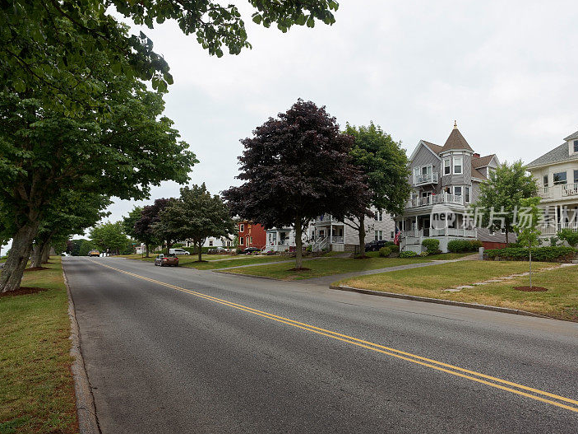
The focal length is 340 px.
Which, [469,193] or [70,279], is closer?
[70,279]

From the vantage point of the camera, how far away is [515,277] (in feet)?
55.8

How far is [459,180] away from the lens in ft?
120

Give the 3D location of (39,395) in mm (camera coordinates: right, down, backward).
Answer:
(-3177, 2267, -4246)

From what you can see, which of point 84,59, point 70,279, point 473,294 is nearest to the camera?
point 84,59

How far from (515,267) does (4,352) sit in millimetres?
23467

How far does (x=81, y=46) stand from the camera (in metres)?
5.06

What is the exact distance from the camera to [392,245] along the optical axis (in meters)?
37.0

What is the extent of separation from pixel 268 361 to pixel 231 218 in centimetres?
3941

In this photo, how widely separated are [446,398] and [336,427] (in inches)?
65.1

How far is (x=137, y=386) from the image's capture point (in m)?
4.88

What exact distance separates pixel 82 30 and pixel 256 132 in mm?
19060

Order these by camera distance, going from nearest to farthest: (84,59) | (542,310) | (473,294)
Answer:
1. (84,59)
2. (542,310)
3. (473,294)

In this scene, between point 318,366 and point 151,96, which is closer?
point 318,366

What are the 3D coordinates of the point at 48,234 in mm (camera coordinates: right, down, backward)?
(-21840, 1565, -30295)

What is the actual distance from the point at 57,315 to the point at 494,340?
11095mm

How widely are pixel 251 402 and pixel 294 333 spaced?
336 centimetres

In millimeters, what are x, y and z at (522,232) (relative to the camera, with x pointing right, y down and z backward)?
(10346, 693, -15113)

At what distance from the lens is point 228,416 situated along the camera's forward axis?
12.8ft

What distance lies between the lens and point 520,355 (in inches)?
242

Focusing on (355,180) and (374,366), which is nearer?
(374,366)

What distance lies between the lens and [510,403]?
4.19 meters

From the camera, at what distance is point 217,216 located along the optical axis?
134ft
